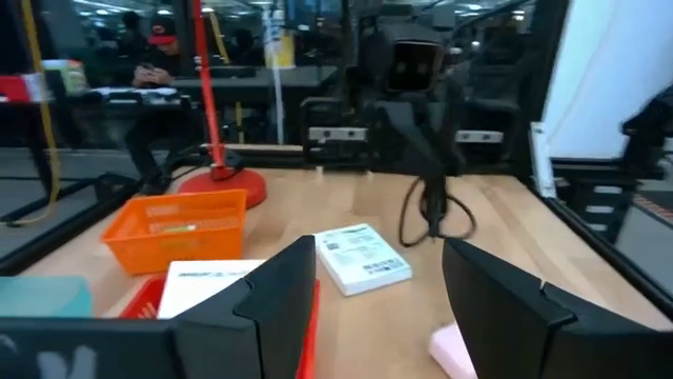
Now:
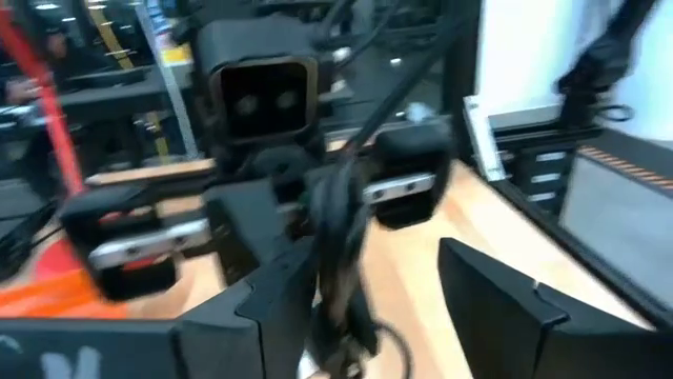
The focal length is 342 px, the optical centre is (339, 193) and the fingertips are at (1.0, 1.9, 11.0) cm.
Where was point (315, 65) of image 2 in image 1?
[443, 52]
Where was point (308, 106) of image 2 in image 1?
[433, 76]
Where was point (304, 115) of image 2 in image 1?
[429, 80]
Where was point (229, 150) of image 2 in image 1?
[384, 93]
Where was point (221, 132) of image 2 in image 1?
[383, 83]
